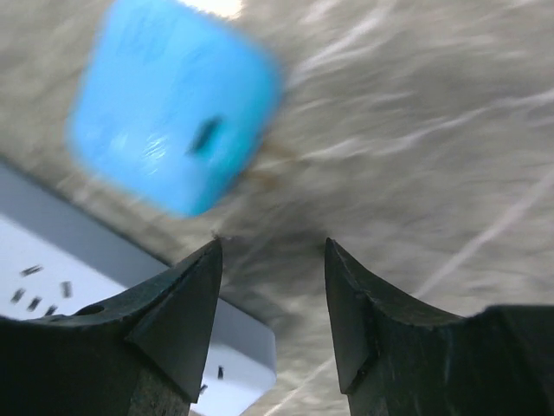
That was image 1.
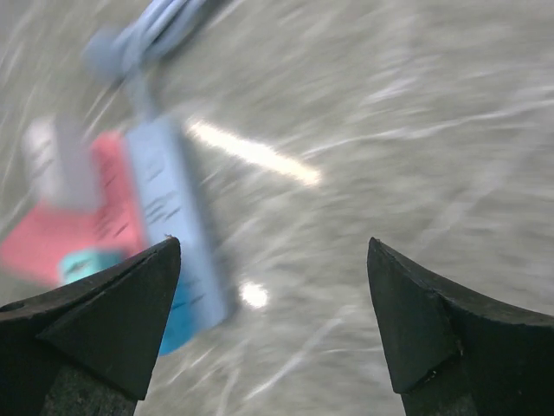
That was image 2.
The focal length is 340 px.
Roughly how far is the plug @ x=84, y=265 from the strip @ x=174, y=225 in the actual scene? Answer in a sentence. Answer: It comes to 68 millimeters.
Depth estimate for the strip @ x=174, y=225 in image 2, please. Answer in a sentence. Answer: It's 268 millimeters away.
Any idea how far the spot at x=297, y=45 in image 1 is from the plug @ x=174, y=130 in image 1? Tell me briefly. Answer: Best guess: 51 millimeters.
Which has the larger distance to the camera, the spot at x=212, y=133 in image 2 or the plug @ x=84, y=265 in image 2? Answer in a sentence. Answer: It would be the spot at x=212, y=133 in image 2.
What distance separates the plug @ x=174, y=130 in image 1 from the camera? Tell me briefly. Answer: 113 millimeters from the camera.
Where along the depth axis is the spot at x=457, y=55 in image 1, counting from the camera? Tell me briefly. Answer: Approximately 119 millimeters.
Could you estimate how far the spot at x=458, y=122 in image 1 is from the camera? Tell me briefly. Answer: 128 millimeters.
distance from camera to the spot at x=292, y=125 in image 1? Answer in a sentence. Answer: It's roughly 129 millimeters from the lens.
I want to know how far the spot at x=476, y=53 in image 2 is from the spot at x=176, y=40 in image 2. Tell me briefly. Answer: Roughly 251 millimeters in a straight line.
